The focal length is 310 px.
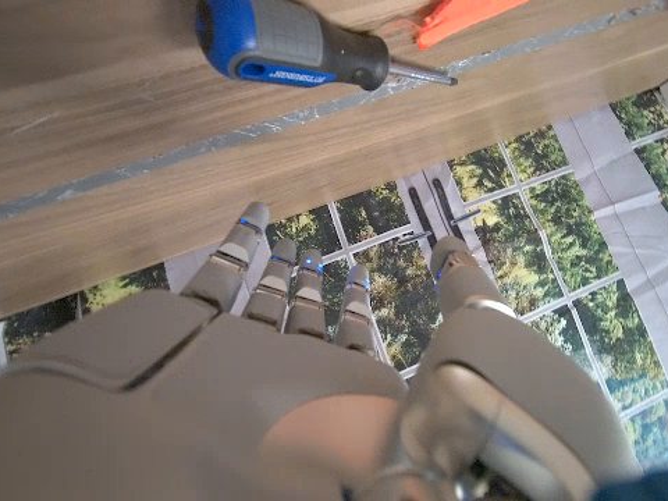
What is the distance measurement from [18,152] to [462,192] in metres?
0.53

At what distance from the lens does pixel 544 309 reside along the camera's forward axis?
1.623ft

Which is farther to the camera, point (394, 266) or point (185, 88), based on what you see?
point (394, 266)

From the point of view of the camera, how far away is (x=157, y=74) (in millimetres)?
177

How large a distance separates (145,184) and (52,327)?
360mm

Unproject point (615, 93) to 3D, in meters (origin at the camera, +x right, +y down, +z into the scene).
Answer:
(0.514, -0.263, 0.533)

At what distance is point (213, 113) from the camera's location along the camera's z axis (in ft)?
0.72

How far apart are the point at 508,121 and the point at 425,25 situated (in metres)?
0.34

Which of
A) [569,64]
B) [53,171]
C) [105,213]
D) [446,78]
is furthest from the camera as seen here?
[569,64]

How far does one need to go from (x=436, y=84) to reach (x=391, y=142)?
3.73 inches

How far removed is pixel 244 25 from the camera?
0.14 m

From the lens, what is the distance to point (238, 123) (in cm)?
23.9

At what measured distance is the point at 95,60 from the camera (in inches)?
6.24

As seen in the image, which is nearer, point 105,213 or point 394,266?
point 105,213

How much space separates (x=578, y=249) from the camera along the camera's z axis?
51.9 cm

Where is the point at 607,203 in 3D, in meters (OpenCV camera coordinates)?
(0.511, -0.080, 0.541)

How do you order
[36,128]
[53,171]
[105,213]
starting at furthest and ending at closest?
[105,213] → [53,171] → [36,128]

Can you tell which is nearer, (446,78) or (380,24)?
(380,24)

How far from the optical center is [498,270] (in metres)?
0.50

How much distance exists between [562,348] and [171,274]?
0.64m

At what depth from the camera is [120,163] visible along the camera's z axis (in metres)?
0.24

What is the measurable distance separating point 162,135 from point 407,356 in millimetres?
410

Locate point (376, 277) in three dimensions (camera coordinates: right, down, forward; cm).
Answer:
(7.1, 4.1, 49.7)
